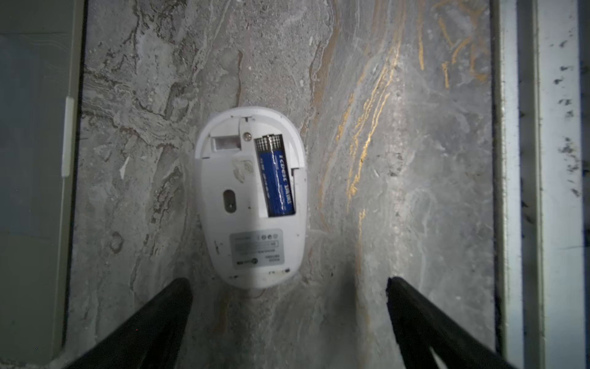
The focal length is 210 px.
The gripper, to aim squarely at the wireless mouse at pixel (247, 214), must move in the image up.
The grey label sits 11 centimetres from the camera.
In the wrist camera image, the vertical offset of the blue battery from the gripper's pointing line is 4 centimetres up.
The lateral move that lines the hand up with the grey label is 2 centimetres left.
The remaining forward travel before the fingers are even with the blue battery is 3 centimetres.
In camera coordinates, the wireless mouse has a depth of 11 centimetres.
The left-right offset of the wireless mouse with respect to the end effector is 2 centimetres left.
